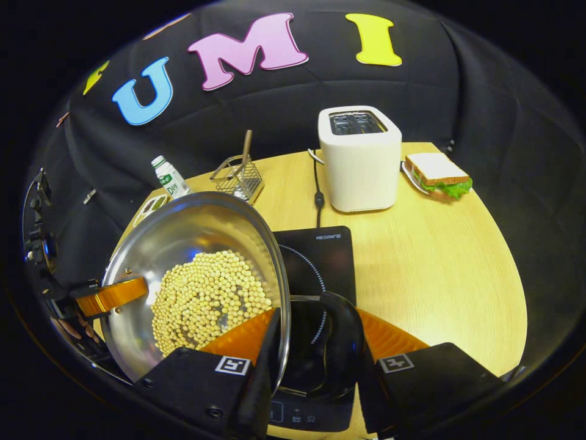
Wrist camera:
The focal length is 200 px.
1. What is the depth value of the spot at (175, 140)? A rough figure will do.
It's roughly 65 centimetres from the lens.
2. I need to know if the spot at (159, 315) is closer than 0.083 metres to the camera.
no
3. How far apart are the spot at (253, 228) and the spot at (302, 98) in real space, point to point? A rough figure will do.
Around 62 centimetres, point to point.
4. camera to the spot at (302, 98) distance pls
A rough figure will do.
Somewhere near 55 centimetres.
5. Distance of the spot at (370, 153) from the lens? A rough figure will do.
24 centimetres.
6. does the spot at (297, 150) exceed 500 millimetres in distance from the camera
yes
